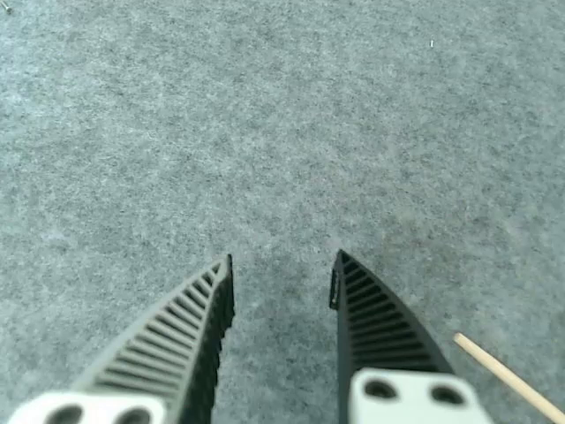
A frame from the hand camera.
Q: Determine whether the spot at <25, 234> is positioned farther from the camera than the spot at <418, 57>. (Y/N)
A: N
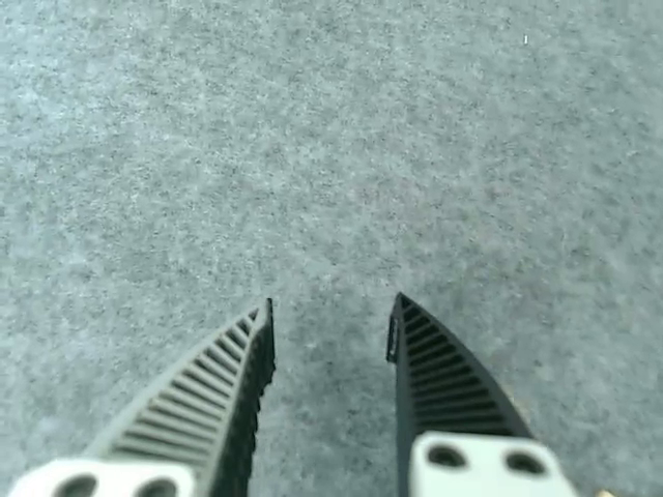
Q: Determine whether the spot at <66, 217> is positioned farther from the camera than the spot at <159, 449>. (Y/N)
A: Y
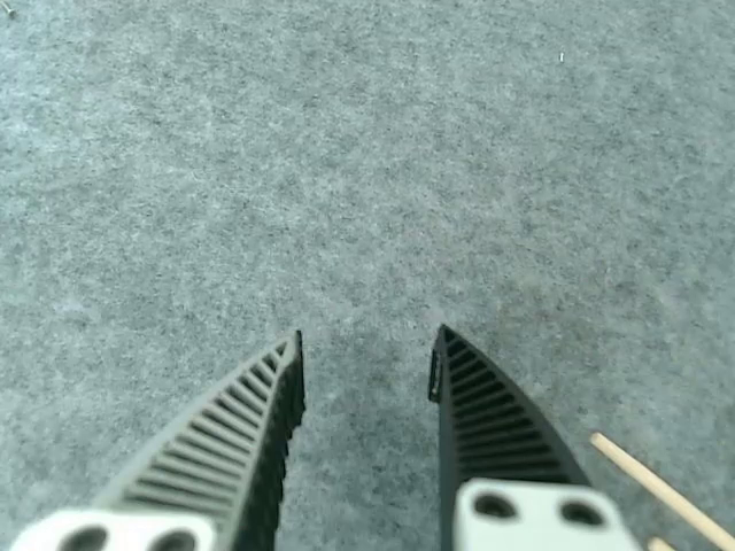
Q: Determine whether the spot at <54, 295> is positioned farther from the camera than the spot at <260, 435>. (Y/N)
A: Y
